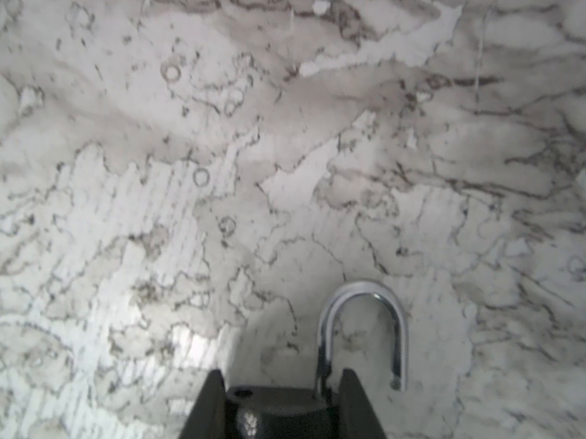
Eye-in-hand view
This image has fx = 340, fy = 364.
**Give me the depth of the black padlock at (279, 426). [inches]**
Looks like 3.2 in.

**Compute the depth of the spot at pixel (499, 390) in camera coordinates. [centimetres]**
10.2 cm or so.

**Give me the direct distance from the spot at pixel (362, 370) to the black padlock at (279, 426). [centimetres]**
roughly 3.3 cm

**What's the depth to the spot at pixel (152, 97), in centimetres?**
Its depth is about 10.0 cm.

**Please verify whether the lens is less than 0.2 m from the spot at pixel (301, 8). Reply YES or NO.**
YES

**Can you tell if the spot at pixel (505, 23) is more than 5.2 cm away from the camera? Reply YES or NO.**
YES

